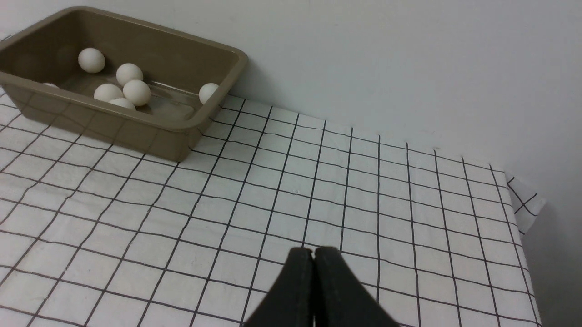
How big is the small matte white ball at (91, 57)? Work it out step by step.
True size ≈ 3.9 cm
Opposite edges: (91, 48), (91, 72)
Size in the image = 72 − 48 = 24 px
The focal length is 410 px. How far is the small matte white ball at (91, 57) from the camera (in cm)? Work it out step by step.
Depth = focal length × true size / size in the image = 410 × 3.9 / 24 = 66.6 cm
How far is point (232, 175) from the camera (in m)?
0.576
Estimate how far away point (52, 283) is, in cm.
42.1
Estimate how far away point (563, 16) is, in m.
0.530
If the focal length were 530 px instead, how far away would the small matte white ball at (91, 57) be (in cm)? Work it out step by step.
Depth = focal length × true size / size in the image = 530 × 3.9 / 24 = 86.1 cm
